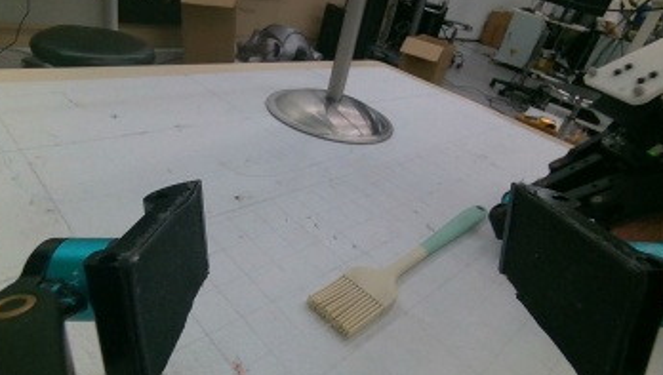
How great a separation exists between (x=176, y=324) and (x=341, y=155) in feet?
1.065

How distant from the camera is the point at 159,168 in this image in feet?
0.994

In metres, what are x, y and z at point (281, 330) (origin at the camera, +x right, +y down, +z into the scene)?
(-0.025, 0.071, 0.206)

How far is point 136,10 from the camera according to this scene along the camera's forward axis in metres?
2.166

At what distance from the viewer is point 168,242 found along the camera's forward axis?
75 mm

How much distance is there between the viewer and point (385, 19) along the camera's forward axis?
3.667 m

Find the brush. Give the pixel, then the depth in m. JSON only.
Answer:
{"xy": [387, 280], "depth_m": 0.254}

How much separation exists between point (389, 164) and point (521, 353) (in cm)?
20.9

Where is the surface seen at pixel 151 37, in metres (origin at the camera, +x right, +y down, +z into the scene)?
(-1.023, -0.856, 2.298)

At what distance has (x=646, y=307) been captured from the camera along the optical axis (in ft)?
0.210

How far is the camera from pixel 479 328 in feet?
0.789

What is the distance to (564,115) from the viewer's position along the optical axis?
2.641m

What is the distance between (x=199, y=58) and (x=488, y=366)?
2.349 metres

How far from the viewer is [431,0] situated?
145.57 inches

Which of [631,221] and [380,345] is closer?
[380,345]

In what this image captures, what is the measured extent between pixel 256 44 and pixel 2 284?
2.606 m

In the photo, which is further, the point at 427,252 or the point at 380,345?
the point at 427,252

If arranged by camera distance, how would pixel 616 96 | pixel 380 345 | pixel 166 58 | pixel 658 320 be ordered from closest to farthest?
1. pixel 658 320
2. pixel 380 345
3. pixel 616 96
4. pixel 166 58
